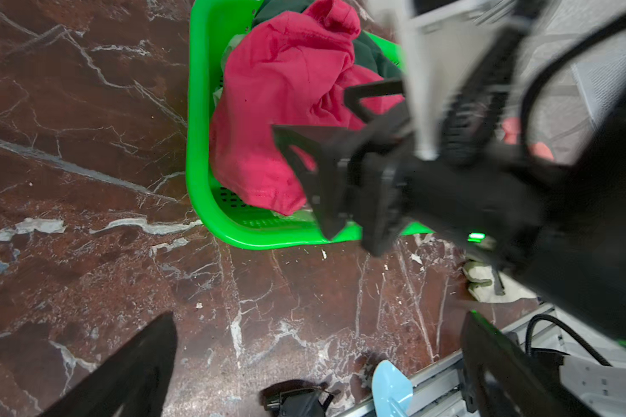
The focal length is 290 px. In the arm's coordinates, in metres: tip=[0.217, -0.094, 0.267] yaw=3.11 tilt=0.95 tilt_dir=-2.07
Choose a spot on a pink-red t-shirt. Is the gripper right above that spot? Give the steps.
Pink-red t-shirt: pixel (286, 90)
Going straight down, the gripper lands at: (182, 295)
Error right in the picture ~ 0.044 m
Error up in the picture ~ 0.169 m
Picture right, in the arm's axes = (cos(yaw), sin(yaw)) = (cos(3.11), sin(3.11)) = (-1.000, 0.032)
Picture up, in the arm's axes = (-sin(yaw), cos(yaw)) = (-0.032, -1.000)
Move = error right * picture right + error up * picture up = 0.044 * (-1.000, 0.032) + 0.169 * (-0.032, -1.000) = (-0.049, -0.168) m
Target = tip + move = (0.217, -0.094) + (-0.049, -0.168) = (0.168, -0.262) m
Distance to move = sqrt((-0.049)**2 + (-0.168)**2) = 0.175 m
Lined up (within 0.02 m)? 0.175 >= 0.02, so no
